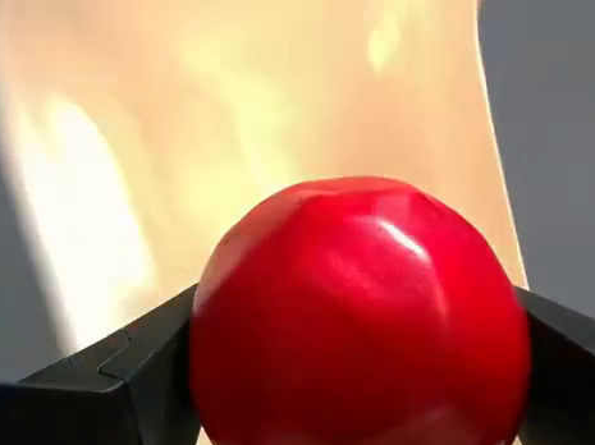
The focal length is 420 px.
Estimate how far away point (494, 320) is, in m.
0.068
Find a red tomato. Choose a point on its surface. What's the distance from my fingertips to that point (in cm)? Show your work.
Where the fingertips would meet: at (362, 301), depth ≈ 10.9 cm
Red tomato: at (361, 344), depth ≈ 6.3 cm
Ahead = object depth − fingertip depth = 6.3 − 10.9 = -4.6 cm
Right of the fingertips ≈ -0.5 cm
Down from the fingertips ≈ -0.1 cm
Straight-line distance = √(ahead² + right² + down²) = √((-4.6)² + (-0.5)² + (-0.1)²) = 4.6 cm
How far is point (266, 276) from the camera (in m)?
0.067
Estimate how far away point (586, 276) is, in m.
0.193
